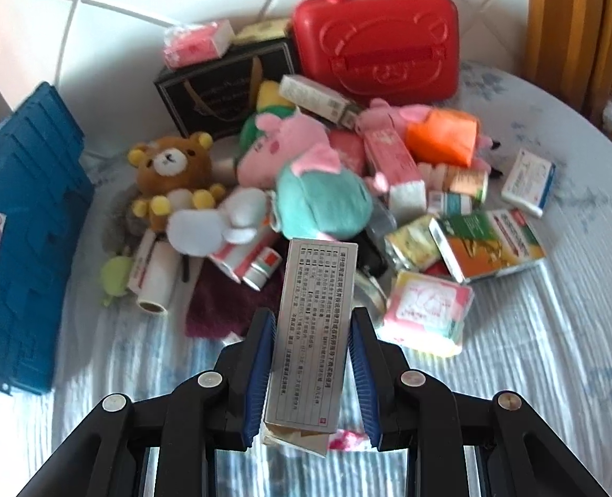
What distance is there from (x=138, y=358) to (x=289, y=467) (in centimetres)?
24.9

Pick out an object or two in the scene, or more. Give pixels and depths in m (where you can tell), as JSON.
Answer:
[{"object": "grey printed box", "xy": [310, 337], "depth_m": 0.119}, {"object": "teal plush", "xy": [323, 200], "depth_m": 0.334}, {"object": "red toy suitcase", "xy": [376, 37], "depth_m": 0.442}, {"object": "maroon cloth", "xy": [229, 305], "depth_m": 0.394}, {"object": "blue crate", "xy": [19, 189]}, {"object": "pink pig plush", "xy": [281, 142], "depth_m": 0.374}]

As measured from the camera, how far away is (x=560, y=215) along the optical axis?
364 millimetres

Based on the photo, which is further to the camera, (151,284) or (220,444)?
(151,284)

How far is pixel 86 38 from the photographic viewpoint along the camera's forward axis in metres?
0.481

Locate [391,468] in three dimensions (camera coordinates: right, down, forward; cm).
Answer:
(8.4, 22.2, 26.1)

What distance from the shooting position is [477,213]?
0.361 m

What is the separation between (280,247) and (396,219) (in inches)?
6.01

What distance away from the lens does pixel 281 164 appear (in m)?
0.372

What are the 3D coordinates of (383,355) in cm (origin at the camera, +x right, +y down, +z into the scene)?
(2.2, 3.1, 8.8)

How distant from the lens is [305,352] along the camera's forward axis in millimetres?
116

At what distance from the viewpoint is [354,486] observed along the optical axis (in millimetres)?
258

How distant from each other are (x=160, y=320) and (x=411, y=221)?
36.4 centimetres

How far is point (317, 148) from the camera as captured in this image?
356 millimetres

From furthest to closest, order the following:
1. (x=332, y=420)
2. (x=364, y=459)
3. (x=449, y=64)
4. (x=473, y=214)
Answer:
1. (x=449, y=64)
2. (x=473, y=214)
3. (x=364, y=459)
4. (x=332, y=420)

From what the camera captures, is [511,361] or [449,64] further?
[449,64]

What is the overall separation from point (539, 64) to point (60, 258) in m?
1.169

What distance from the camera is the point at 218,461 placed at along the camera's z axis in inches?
11.67
